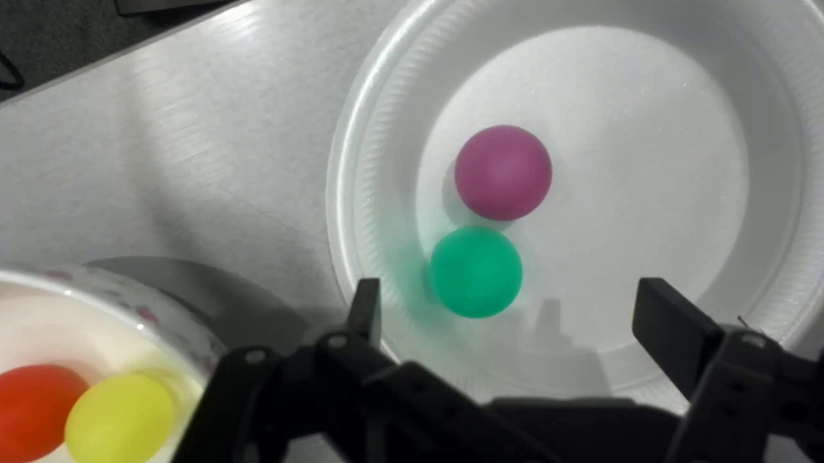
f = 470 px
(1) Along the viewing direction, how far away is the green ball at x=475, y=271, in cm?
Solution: Estimated at 20.0 centimetres.
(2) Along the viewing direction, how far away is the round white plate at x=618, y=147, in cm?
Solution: Estimated at 21.9 centimetres.
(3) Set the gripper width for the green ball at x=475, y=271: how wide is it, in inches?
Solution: Roughly 1.6 inches.
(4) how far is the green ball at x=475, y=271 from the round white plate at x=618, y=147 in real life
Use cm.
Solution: About 9.1 centimetres.
